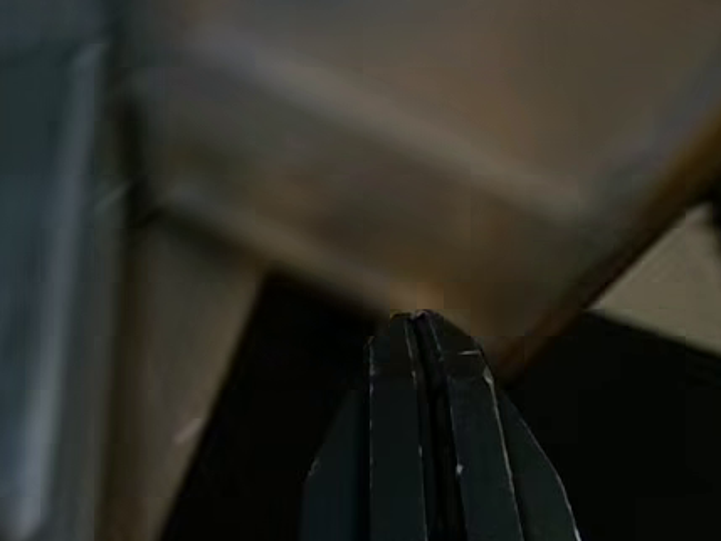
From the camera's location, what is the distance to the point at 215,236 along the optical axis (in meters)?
0.84

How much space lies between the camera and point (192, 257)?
0.82m

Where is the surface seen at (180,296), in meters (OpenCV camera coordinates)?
(-0.213, 0.032, 0.796)

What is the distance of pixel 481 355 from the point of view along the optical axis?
92 mm

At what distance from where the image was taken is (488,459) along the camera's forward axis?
0.07 metres

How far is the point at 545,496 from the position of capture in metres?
0.07

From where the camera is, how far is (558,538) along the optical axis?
7.0 cm

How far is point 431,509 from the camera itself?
0.07 meters

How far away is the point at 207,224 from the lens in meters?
0.84

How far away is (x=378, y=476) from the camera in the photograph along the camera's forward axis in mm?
74
